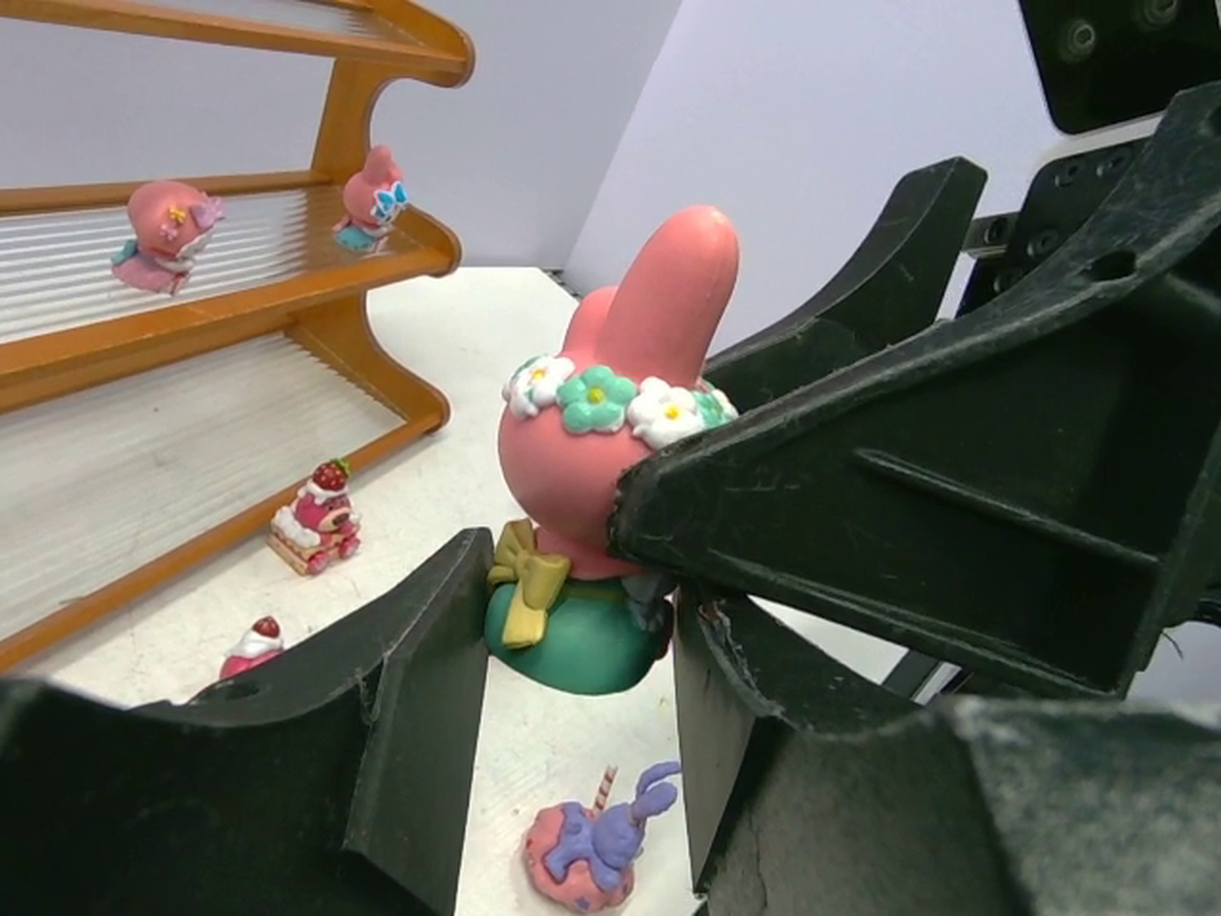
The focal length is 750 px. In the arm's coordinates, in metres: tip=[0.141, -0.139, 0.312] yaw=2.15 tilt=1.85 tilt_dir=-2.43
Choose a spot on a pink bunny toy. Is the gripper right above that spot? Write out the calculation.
Pink bunny toy: pixel (172, 214)
Where the gripper would land: (581, 552)
Gap right in the image ≈ -0.197 m
Gap up in the image ≈ 0.261 m
Image right, in the arm's axes = (cos(yaw), sin(yaw)) = (cos(2.15), sin(2.15)) = (-0.547, 0.837)
Image up, in the arm's axes = (-sin(yaw), cos(yaw)) = (-0.837, -0.547)
Move = gap right * image right + gap up * image up = -0.197 * (-0.547, 0.837) + 0.261 * (-0.837, -0.547) = (-0.111, -0.308) m
Target = tip + move = (0.141, -0.139) + (-0.111, -0.308) = (0.030, -0.447) m
Length of the move = sqrt((-0.111)^2 + (-0.308)^2) = 0.327 m
Lined up (within 0.02 m)? 0.327 >= 0.02, so no
